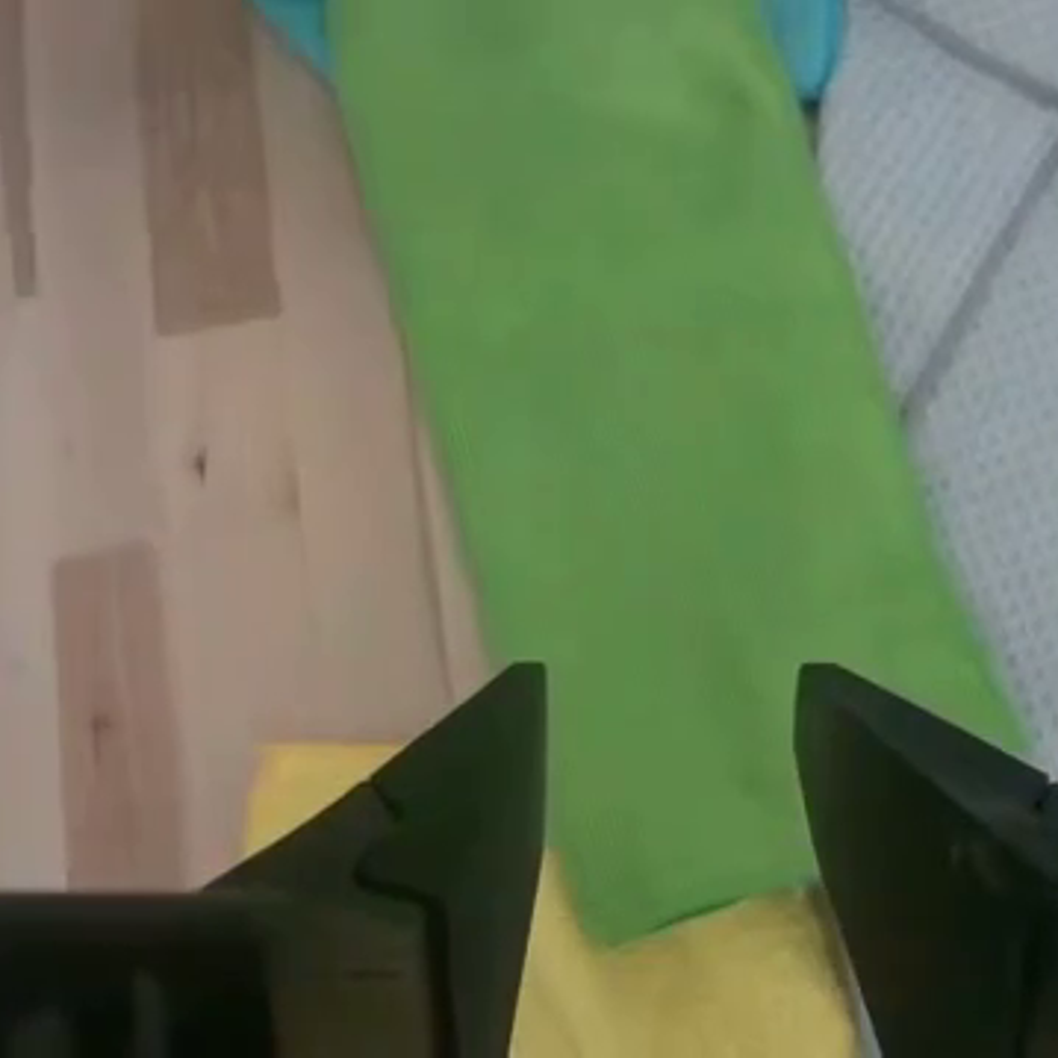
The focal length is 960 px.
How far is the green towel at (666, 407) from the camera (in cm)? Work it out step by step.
Actual size ≈ 14.1 cm
Endpoints: (449, 480), (871, 339)
Apparent size = √((871 - 449)² + (480 - 339)²) = 445 px
Depth = focal length × actual size / apparent size = 960 × 14.1 / 445 = 30.4 cm
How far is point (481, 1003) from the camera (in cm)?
7.3
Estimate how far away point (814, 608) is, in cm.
27.8
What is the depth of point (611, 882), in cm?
25.9
